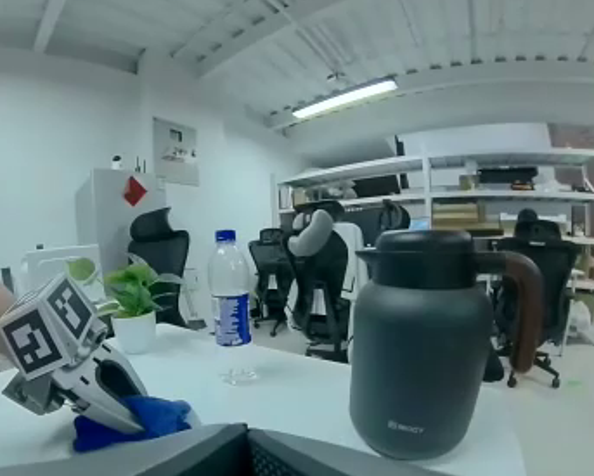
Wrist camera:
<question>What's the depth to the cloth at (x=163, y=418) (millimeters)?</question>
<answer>217 millimeters</answer>
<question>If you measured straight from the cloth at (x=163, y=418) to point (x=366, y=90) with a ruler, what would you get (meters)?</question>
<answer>3.085 meters</answer>
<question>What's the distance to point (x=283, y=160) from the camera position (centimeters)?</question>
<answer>411.3 centimeters</answer>
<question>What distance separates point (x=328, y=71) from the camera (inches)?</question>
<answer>116.3 inches</answer>
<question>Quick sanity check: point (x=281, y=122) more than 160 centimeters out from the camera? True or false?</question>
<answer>true</answer>
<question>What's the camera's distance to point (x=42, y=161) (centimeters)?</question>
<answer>140.6 centimeters</answer>
